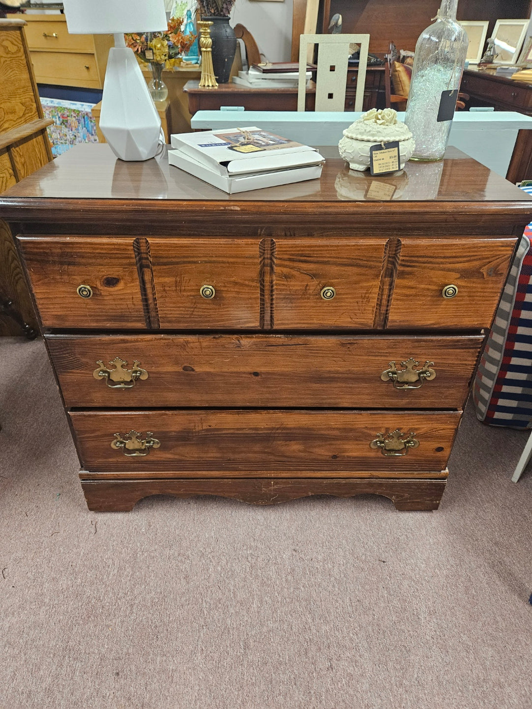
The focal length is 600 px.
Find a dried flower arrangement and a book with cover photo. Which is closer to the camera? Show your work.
Dried flower arrangement: pixel (162, 44), depth: about 239.7 cm
Book with cover photo: pixel (244, 151), depth: about 115.4 cm
Comparison: 115.4 < 239.7
Closer: book with cover photo
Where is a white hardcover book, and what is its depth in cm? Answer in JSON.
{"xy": [242, 179], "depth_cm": 110.4}
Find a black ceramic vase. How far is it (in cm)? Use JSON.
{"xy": [222, 46], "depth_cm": 253.1}
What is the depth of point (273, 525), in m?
1.420
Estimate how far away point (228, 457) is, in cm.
136.6
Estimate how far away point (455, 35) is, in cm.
118.5
